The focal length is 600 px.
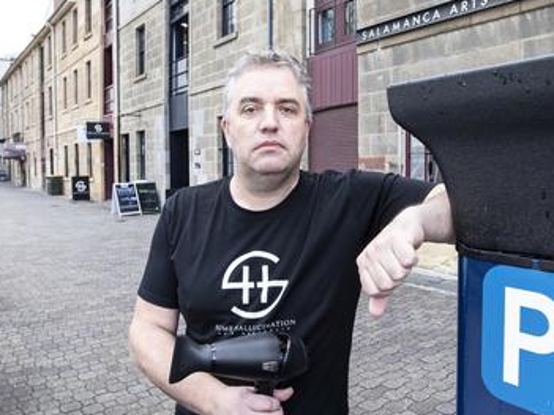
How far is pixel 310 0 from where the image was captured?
11.3m

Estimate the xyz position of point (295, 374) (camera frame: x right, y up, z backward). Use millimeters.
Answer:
(45, -395, -1417)

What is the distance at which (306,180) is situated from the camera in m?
1.84

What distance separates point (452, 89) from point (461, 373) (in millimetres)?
556

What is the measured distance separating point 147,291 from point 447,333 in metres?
4.49

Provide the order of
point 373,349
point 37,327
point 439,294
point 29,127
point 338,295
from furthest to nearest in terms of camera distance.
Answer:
1. point 29,127
2. point 439,294
3. point 37,327
4. point 373,349
5. point 338,295

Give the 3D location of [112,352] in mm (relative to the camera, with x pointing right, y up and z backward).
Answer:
(-1464, -1298, -5390)

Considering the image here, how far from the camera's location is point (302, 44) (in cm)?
1137

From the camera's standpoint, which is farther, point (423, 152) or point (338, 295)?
point (423, 152)

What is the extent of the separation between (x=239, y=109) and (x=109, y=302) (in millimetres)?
6122

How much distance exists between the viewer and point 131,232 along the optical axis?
14.2 meters

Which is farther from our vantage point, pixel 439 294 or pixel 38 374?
pixel 439 294

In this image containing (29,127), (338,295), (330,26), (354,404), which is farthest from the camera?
(29,127)

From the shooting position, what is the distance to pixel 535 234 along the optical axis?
1.03 metres

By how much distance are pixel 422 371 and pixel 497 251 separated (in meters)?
3.87

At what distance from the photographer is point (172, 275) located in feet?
5.97

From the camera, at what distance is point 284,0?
11837 mm

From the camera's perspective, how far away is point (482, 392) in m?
1.13

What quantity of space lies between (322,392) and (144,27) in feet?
65.8

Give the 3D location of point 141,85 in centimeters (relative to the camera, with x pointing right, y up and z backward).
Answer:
(-446, 400, -2009)

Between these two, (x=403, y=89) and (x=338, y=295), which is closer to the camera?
(x=403, y=89)

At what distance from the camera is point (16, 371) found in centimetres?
489

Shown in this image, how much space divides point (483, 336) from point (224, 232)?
85 centimetres
